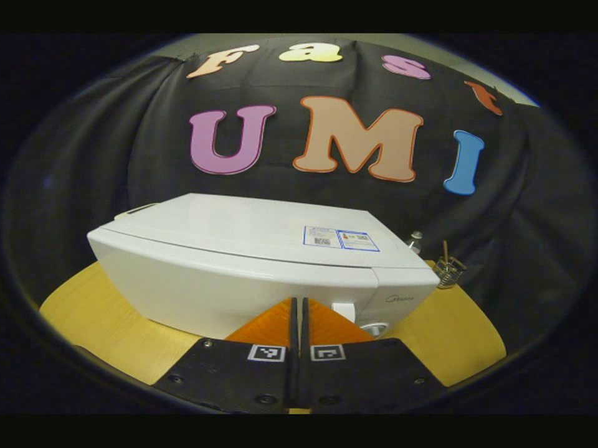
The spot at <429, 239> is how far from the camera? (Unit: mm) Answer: 575
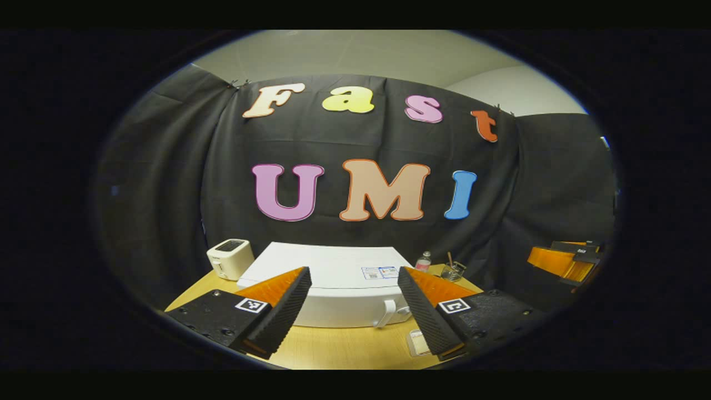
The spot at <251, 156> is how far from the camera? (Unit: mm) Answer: 658
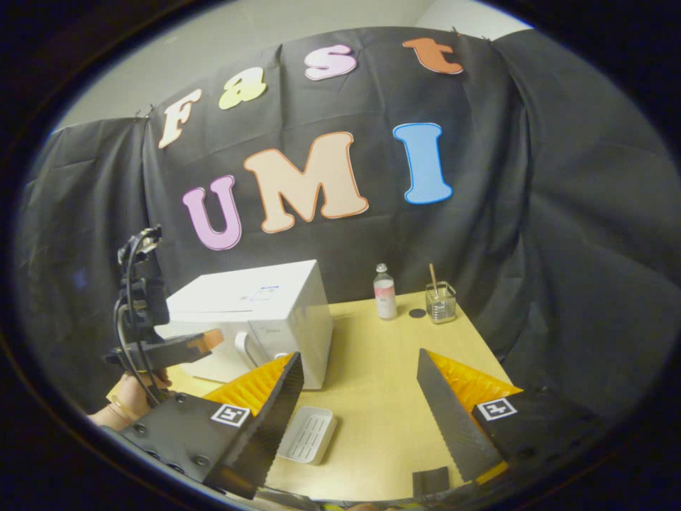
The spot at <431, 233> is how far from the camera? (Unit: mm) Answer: 691
